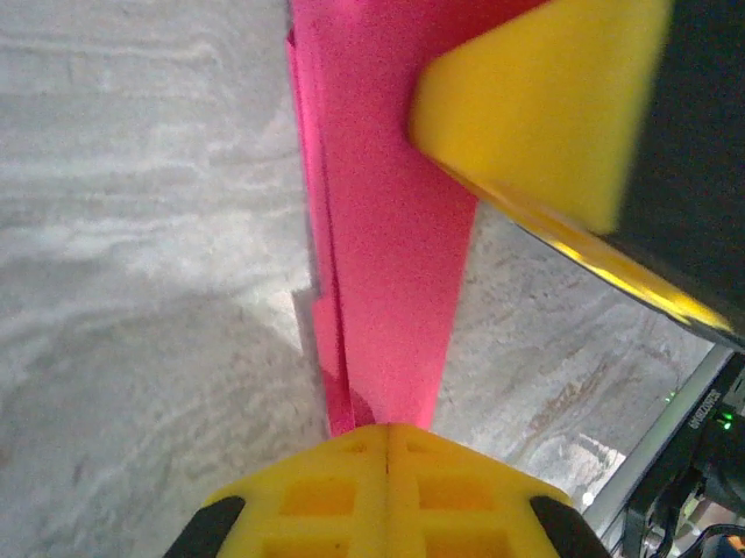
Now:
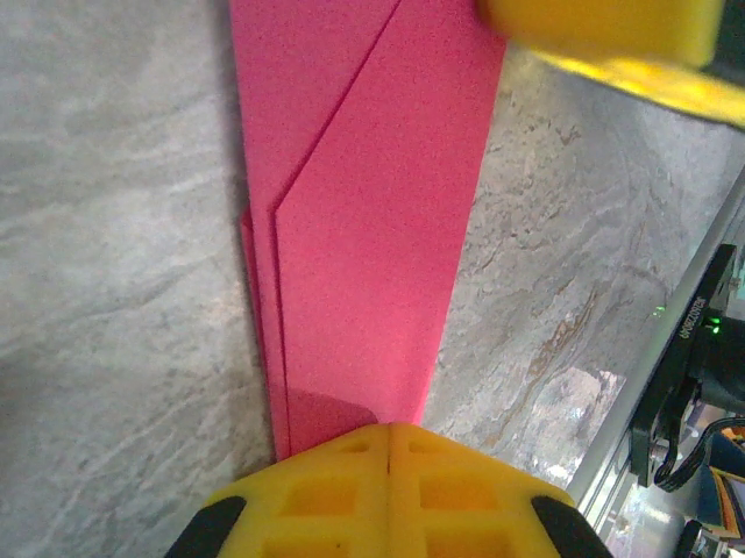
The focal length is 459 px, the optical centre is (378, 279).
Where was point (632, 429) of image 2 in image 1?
[628, 509]
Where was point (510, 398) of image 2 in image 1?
[508, 446]
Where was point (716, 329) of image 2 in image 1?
[727, 425]
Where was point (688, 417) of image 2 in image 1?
[691, 512]
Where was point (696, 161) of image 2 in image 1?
hidden
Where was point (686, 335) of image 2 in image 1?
[695, 425]
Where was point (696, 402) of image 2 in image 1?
[699, 497]
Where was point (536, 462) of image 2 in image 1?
hidden
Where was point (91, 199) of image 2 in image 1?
[212, 213]
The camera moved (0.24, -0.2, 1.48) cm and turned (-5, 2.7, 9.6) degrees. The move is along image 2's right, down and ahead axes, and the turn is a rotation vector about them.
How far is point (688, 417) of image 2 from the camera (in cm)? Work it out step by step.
Match in image 1: (691, 512)
Lens distortion: small
With the camera's turn undone = (691, 512) rotated by (5, -2.7, -9.6) degrees = (679, 408)
Parallax in x = 679 − 688 = -9 px, too small to triangulate
Estimated depth ≈ 30.1 cm
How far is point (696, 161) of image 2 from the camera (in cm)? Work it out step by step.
Match in image 1: hidden, so can't triangulate
Estimated depth ≈ 24.2 cm
